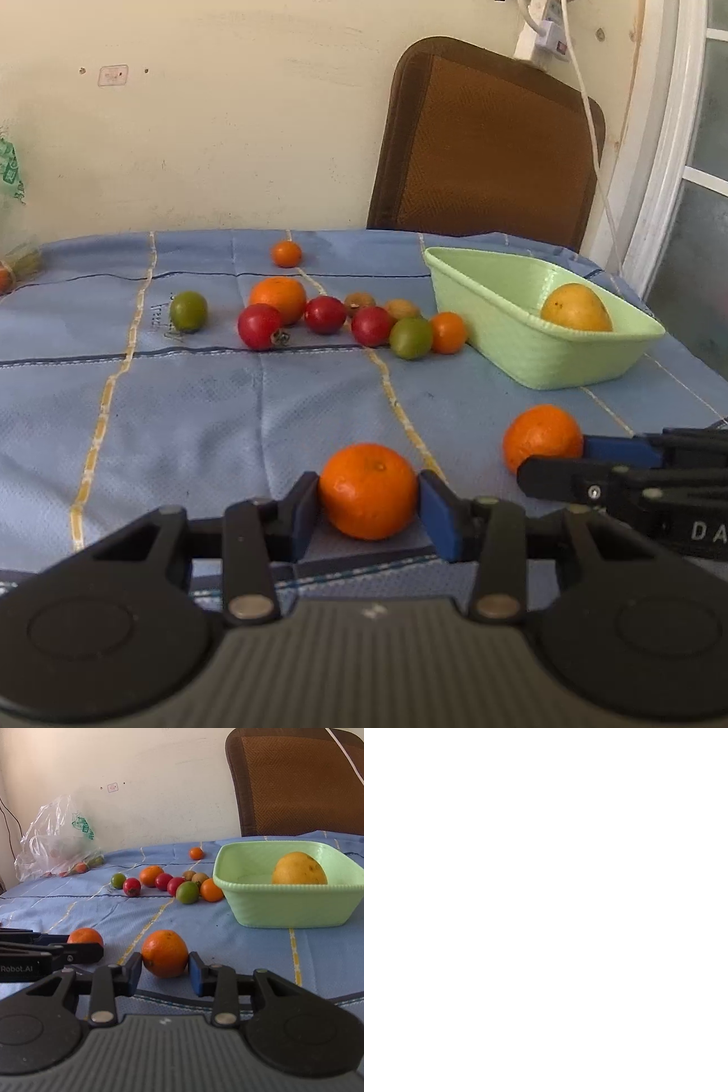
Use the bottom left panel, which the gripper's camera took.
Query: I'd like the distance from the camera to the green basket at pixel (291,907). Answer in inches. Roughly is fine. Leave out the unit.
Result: 7
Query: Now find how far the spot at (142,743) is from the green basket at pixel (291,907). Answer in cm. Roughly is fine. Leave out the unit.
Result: 51
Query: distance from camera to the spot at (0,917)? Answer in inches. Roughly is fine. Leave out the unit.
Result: 13
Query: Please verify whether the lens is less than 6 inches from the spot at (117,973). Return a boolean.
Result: True
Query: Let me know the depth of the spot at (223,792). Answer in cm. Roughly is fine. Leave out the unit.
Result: 43
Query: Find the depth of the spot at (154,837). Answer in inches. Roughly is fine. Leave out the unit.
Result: 21
